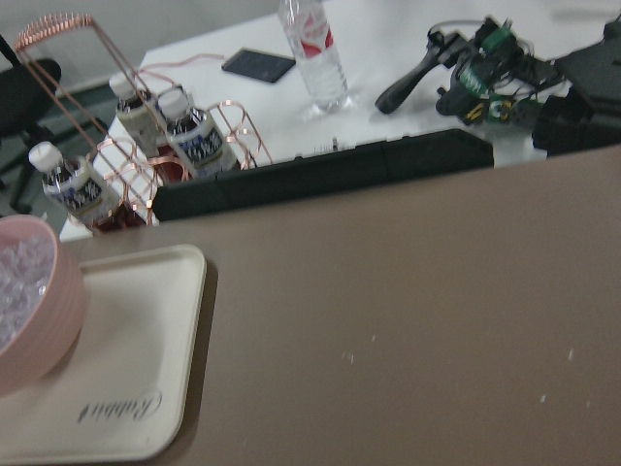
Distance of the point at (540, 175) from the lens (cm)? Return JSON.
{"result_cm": 43.0}

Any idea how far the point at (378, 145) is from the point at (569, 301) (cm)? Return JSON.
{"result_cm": 21.8}

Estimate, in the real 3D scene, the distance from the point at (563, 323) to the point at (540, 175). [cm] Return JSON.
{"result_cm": 15.2}

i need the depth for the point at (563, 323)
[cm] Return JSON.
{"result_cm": 34.8}

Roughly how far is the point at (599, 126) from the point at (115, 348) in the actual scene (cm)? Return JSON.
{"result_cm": 51.2}

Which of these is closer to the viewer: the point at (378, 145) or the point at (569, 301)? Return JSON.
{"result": "point at (569, 301)"}

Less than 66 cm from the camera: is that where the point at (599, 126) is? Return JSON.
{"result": true}

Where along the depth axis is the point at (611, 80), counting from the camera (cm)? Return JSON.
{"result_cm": 41.8}

